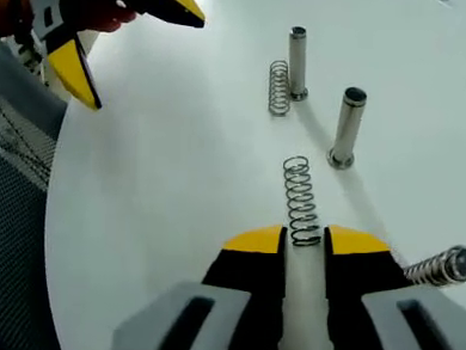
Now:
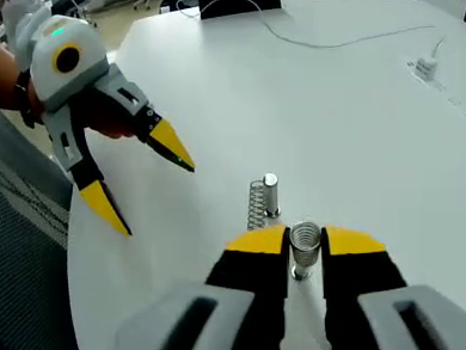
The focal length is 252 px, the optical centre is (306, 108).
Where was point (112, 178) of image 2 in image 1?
[110, 92]
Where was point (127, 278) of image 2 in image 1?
[112, 194]
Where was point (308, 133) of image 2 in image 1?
[329, 30]
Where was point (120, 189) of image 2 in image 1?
[117, 99]
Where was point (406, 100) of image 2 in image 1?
[425, 12]
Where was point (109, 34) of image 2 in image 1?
hidden
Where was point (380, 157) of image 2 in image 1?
[408, 50]
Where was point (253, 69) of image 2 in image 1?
out of view
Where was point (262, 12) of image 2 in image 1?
out of view
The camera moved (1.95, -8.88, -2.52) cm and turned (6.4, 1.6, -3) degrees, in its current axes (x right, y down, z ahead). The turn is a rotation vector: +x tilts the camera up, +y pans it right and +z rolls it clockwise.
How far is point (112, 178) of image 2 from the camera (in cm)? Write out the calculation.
Same point in image 1: (110, 92)
Lens distortion: too large to triangulate
Depth ~ 22.6 cm
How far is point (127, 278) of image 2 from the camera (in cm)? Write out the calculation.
Same point in image 1: (112, 194)
Lens distortion: too large to triangulate
Depth ~ 14.6 cm
